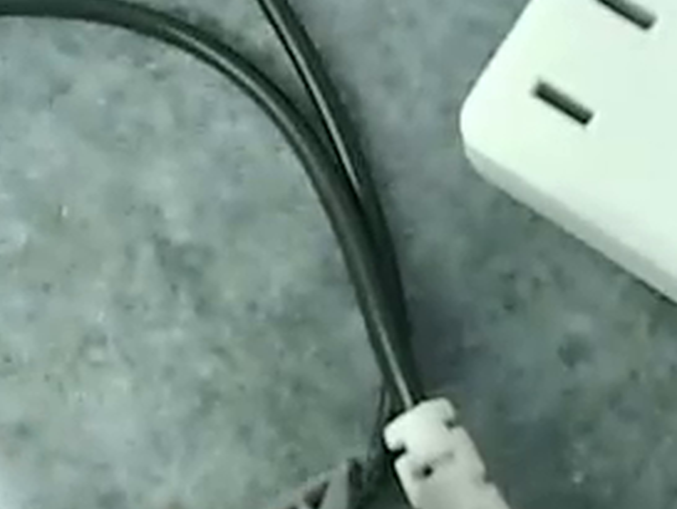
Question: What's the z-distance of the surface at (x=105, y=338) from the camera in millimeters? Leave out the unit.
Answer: 148

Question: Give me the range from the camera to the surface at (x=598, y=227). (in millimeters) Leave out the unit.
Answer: 116

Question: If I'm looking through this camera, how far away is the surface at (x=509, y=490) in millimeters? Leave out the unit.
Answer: 133

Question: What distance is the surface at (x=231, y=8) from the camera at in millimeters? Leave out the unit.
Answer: 150

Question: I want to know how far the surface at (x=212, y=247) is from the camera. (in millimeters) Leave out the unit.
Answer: 146

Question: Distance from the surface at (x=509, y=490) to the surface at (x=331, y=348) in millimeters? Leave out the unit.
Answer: 28

